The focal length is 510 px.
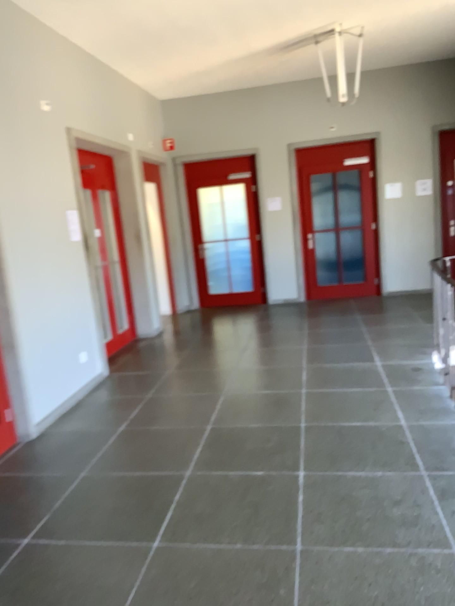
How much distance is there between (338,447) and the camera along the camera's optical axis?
3229 mm

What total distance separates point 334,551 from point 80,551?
1195mm

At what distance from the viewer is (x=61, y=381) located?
4.40 meters

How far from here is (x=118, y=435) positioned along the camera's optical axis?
371 centimetres

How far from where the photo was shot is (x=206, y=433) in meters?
3.62

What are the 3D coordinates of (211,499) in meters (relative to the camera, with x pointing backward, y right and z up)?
(-2.78, -0.08, -1.11)

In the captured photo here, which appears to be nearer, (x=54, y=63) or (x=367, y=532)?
(x=367, y=532)

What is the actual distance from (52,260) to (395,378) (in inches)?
123

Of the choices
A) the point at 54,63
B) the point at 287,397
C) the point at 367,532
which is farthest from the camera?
the point at 54,63

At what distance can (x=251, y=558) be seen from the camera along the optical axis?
2289 millimetres

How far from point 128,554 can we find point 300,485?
39.1 inches

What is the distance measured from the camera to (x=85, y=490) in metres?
3.00

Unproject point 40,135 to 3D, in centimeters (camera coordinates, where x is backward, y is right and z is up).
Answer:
(-436, -159, 138)

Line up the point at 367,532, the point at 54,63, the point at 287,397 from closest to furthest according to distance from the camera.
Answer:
the point at 367,532
the point at 287,397
the point at 54,63

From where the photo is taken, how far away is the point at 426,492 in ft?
8.79

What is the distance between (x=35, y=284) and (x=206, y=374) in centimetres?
180

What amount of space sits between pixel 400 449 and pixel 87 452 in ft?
6.74

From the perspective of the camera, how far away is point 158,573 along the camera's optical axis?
7.39 feet

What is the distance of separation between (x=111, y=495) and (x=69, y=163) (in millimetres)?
3251

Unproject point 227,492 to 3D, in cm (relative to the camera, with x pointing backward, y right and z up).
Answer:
(-283, 1, -109)

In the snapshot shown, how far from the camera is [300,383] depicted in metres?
4.43

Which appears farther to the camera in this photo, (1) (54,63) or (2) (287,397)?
(1) (54,63)
